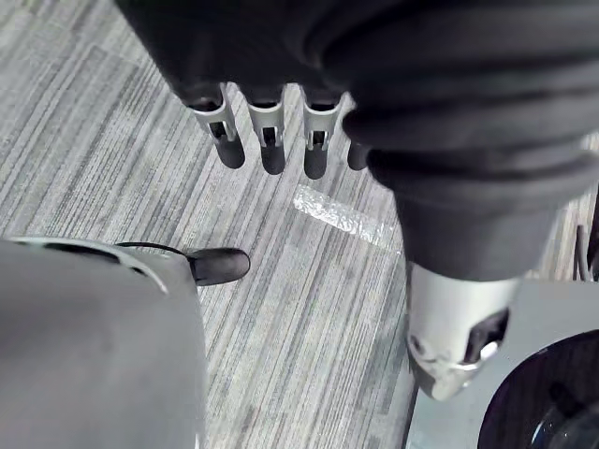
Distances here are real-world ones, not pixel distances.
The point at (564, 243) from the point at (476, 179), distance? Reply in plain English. 42.8 inches or so.
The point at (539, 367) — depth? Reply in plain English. Maybe 17.5 inches.
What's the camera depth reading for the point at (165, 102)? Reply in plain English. Its depth is about 21.3 inches.
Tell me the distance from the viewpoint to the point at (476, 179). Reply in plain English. Close to 3.2 inches.
